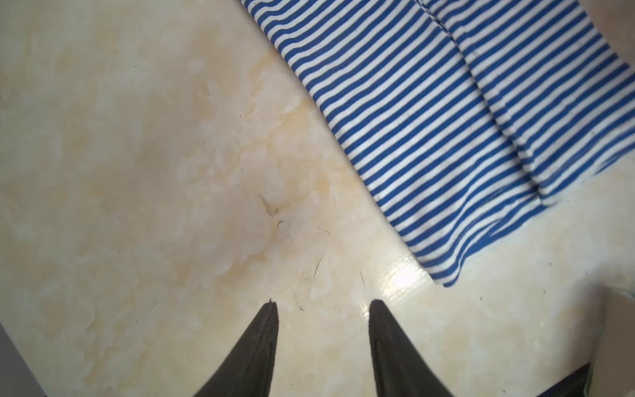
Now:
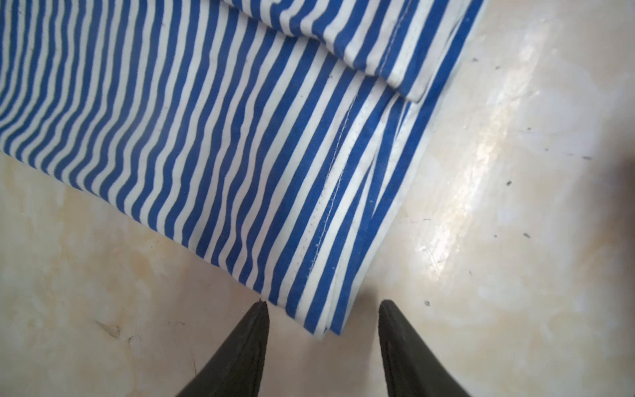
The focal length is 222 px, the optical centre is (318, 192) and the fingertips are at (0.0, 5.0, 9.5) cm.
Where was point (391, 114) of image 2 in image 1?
[524, 201]
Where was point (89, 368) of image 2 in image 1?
[233, 224]
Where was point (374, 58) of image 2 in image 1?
[543, 177]
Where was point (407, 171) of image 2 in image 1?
[513, 229]
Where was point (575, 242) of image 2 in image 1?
[562, 306]
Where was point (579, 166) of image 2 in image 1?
[582, 274]
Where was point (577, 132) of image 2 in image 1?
[589, 259]
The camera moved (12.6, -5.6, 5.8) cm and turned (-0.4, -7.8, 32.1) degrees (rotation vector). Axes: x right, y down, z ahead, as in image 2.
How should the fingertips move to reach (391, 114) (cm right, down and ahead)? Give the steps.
Same point in image 1: (524, 201)
Lens distortion: small
With the camera's turn undone = (524, 201) rotated by (0.4, 7.8, -32.1) degrees = (555, 64)
Parallax in x = 555 − 391 = 164 px
Pixels from centre = 555 − 318 = 237 px
Depth = (focal length × move right − pixels from centre × move ahead) / parallax = (222 × 12.6 − 237 × 5.8) / 164 = (2797.2 − 1374.6) / 164 = 1422.6 / 164 = 8.7 cm
Right of the camera ≈ 2.9 cm
Down from the camera ≈ -2.8 cm
From the fingertips = (right, down, depth) − fingertips = (2.9, -2.8, 8.7) − (0.0, 5.0, 9.5) = (2.9, -7.8, -0.8) cm
Between the fingers? no
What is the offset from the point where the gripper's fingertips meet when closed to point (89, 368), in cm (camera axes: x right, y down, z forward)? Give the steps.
Same point in image 1: (233, 224)
Lens distortion: small
With the camera's turn undone = (233, 224) rotated by (0.4, 7.8, -32.1) degrees = (293, 252)
Parallax in x = 293 − 89 = 204 px
Pixels from centre = 293 − 318 = -25 px
Depth = (focal length × move right − pixels from centre × move ahead) / parallax = (222 × 12.6 − (-25) × 5.8) / 204 = (2797.2 − (-145)) / 204 = 2942.2 / 204 = 14.4 cm
Right of the camera ≈ -14.9 cm
Down from the camera ≈ 10.7 cm
From the fingertips = (right, down, depth) − fingertips = (-14.9, 10.7, 14.4) − (0.0, 5.0, 9.5) = (-14.9, 5.7, 4.9) cm
Between the fingers? no
